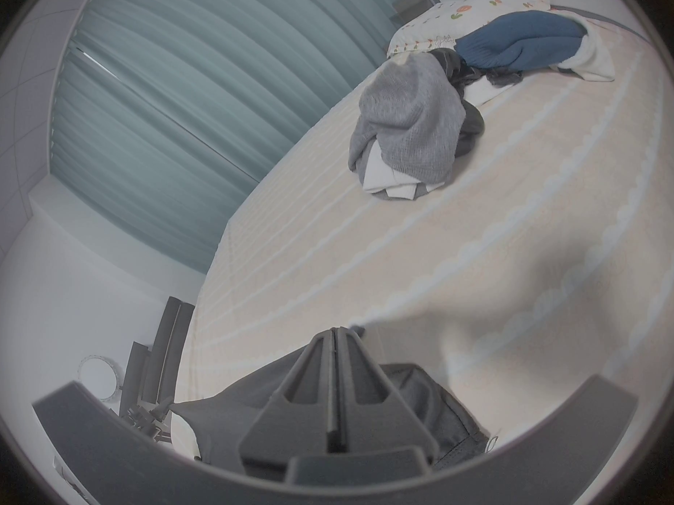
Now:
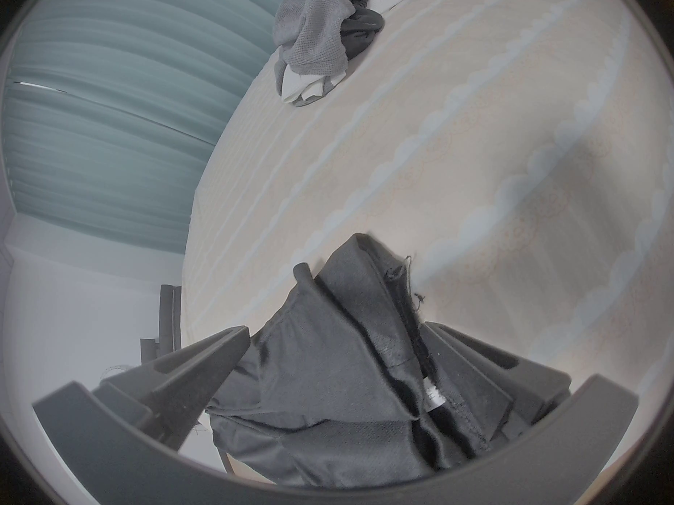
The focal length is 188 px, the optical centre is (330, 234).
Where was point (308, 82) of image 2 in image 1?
[401, 181]
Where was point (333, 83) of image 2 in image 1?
[427, 189]
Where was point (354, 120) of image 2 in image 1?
[459, 259]
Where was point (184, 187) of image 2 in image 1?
[217, 212]
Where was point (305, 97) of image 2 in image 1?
[390, 194]
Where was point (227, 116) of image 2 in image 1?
[275, 157]
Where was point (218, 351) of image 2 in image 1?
on the gripper
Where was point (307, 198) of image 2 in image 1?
[389, 332]
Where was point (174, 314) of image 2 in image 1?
[174, 329]
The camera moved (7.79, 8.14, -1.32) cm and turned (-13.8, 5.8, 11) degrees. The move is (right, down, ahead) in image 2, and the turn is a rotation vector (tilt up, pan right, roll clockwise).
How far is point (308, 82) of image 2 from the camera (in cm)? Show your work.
Same point in image 1: (401, 181)
Lens distortion: too large to triangulate
Depth: about 21.5 cm
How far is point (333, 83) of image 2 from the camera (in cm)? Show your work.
Same point in image 1: (427, 189)
Lens distortion: too large to triangulate
Depth: about 21.3 cm
